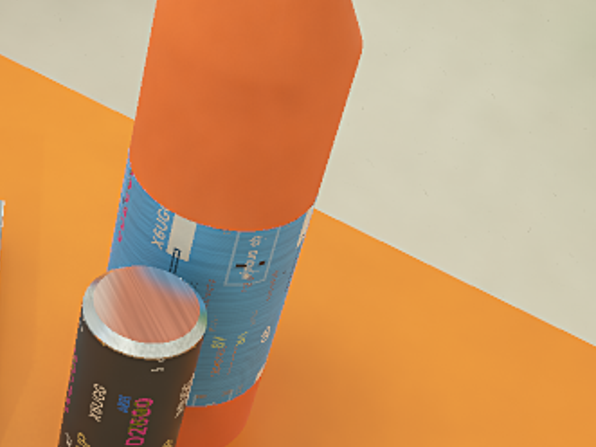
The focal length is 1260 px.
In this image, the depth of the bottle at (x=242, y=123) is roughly 50.1 centimeters.
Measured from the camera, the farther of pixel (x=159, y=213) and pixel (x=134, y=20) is pixel (x=134, y=20).
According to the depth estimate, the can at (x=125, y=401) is 52.3 centimeters from the camera.
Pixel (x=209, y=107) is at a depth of 49.9 centimeters.
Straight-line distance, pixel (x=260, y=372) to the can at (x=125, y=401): 12.1 centimeters.
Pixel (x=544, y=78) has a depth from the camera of 228.8 centimeters.
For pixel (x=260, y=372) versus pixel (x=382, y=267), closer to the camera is pixel (x=260, y=372).
